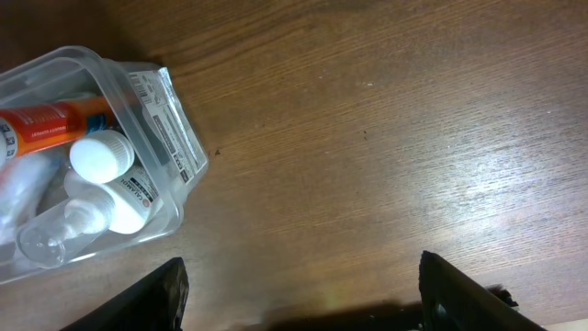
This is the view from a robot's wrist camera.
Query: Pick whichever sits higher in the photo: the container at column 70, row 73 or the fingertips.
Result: the container at column 70, row 73
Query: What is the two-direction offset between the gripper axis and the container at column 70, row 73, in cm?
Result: 14.8 to the left, 4.5 up
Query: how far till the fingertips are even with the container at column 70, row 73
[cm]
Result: 13.1
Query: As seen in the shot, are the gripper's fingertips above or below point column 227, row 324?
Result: above
